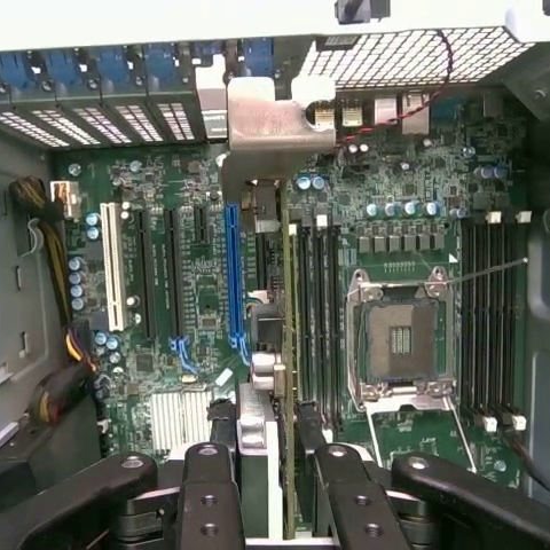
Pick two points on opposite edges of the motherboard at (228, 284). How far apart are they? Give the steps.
Real size ≈ 31.8 cm
Edge pixels: (68, 280), (524, 293)
Apparent size = √((524 − 68)² + (293 − 280)²) = 456 px
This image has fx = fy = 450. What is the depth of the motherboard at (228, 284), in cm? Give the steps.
Depth = focal length × real size ÷ apparent size = 450 × 31.8 ÷ 456 = 31.4 cm
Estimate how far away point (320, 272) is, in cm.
31.1
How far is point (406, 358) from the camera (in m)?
0.318
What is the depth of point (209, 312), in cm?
31.6
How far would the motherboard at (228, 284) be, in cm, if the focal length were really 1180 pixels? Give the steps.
Depth = focal length × real size ÷ apparent size = 1180 × 31.8 ÷ 456 = 82.3 cm
